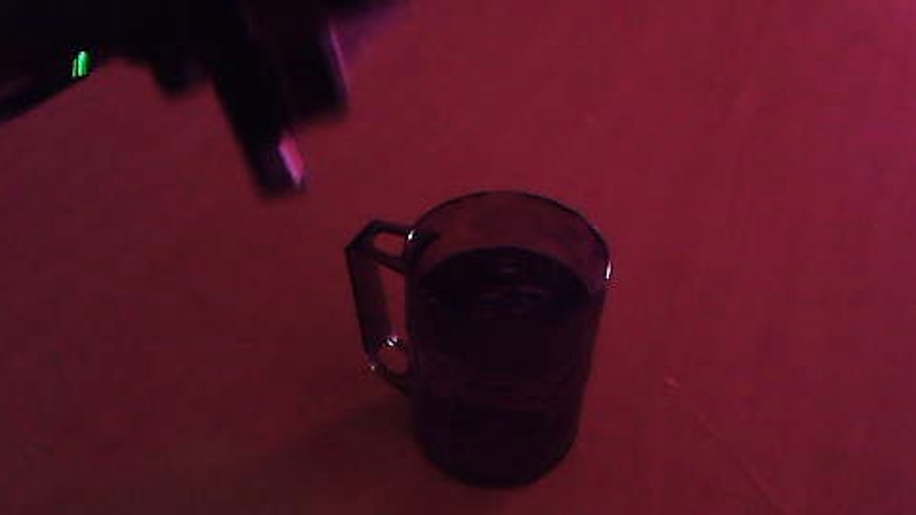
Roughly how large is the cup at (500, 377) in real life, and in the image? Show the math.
Physical span ≈ 12.1 cm
Endpoints: (466, 195), (520, 483)
Apparent span = sqrt((520 - 466)^2 + (483 - 195)^2) = 293 px
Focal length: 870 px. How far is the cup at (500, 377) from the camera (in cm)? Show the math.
Depth = focal length * physical span / apparent span = 870 * 12.1 / 293 = 35.9 cm
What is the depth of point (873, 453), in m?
0.38
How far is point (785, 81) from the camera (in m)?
0.62
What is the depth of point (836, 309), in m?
0.45
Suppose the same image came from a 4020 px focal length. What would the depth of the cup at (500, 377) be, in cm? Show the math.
Depth = focal length * physical span / apparent span = 4020 * 12.1 / 293 = 166.0 cm
